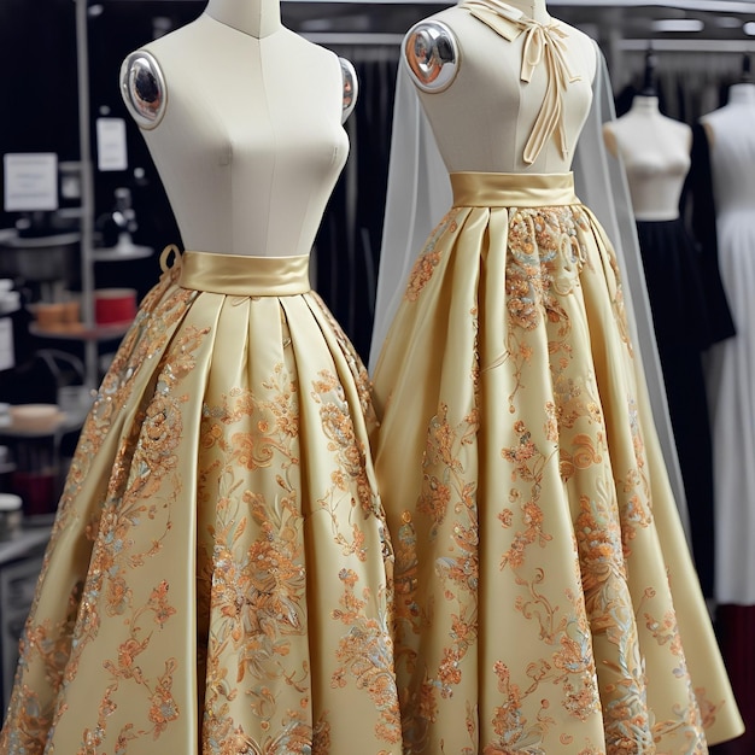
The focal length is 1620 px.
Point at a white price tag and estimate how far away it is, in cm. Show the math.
Location: (111, 144)
Edge pixels: (110, 118), (112, 169)
Size in the image = sqrt((112 - 110)**2 + (169 - 118)**2) = 51 px
True size ~ 11.2 cm
Distance from the camera = focal length * true size / size in the image = 1620 * 11.2 / 51 = 355.8 cm
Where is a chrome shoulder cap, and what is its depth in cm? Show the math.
Location: (144, 88)
Edge pixels: (136, 52), (151, 128)
Size in the image = sqrt((151 - 136)**2 + (128 - 52)**2) = 77 px
True size ~ 13.7 cm
Distance from the camera = focal length * true size / size in the image = 1620 * 13.7 / 77 = 288.2 cm
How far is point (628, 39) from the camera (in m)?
3.85
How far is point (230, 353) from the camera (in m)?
2.86
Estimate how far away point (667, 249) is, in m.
3.83
